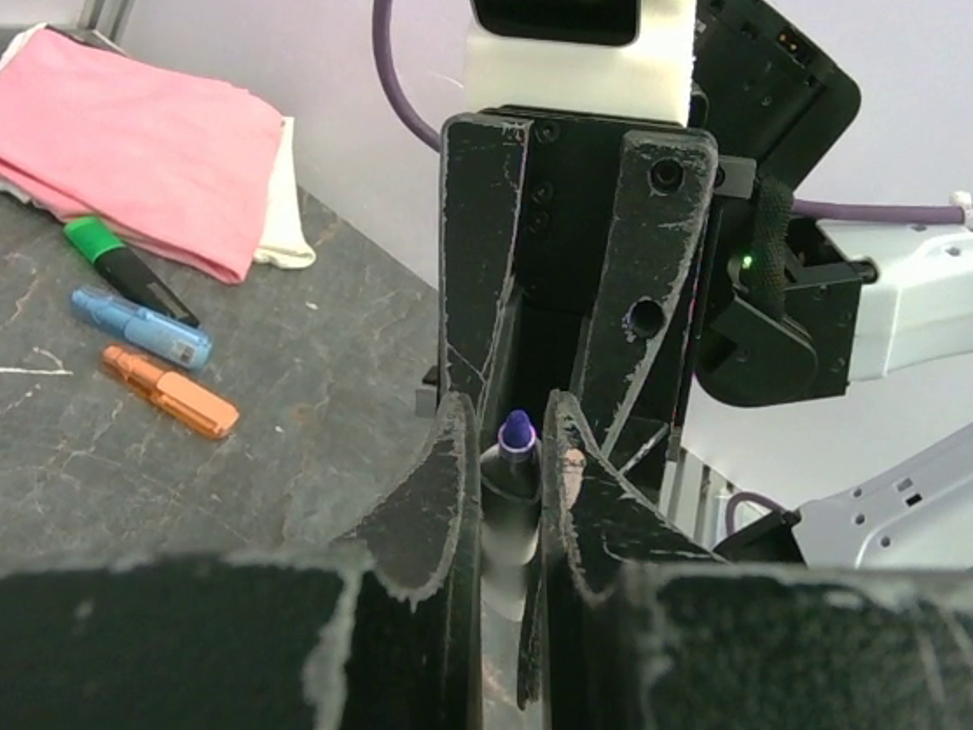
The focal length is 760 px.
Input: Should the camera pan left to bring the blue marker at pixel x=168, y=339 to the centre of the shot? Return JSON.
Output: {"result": "yes"}
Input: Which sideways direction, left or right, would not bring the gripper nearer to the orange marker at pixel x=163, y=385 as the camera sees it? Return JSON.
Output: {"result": "right"}
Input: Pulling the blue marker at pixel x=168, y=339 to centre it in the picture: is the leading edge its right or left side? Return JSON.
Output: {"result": "right"}
